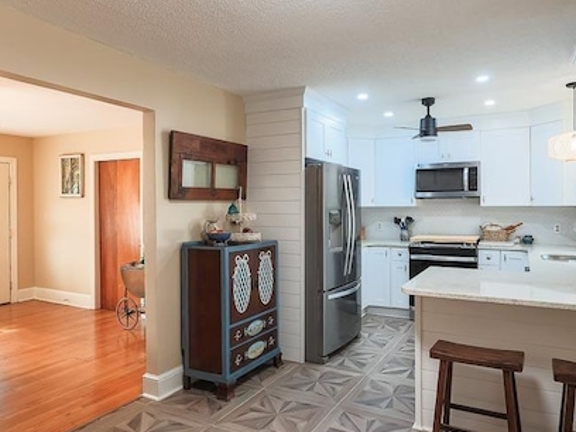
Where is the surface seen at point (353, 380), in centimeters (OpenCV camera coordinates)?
(54, 134, 348)

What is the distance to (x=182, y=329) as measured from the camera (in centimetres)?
339

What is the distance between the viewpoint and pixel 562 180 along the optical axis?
15.2ft

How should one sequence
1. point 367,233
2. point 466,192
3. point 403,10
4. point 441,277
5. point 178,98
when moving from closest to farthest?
point 403,10 → point 441,277 → point 178,98 → point 466,192 → point 367,233

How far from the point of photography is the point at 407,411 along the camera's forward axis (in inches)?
115

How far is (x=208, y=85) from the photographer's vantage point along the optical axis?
12.2ft

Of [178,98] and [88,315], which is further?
[88,315]

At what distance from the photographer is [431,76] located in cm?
344

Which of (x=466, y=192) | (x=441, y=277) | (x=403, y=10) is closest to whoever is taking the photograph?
(x=403, y=10)

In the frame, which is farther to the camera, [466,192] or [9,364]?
[466,192]

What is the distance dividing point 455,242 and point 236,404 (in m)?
3.30

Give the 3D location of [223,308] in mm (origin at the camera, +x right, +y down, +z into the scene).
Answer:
(-472, 685, 3179)

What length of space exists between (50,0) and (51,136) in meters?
4.65

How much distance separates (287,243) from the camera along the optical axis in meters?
3.96

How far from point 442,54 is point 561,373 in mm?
2101

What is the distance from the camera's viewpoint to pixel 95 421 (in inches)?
113

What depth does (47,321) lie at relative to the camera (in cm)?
532

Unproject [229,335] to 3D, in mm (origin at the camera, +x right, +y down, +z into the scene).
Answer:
(-434, 891, 3205)

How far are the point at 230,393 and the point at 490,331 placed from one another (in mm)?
1883

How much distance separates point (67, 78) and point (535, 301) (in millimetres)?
2880

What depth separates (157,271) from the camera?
3.22m

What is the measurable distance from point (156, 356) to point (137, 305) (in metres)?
2.19
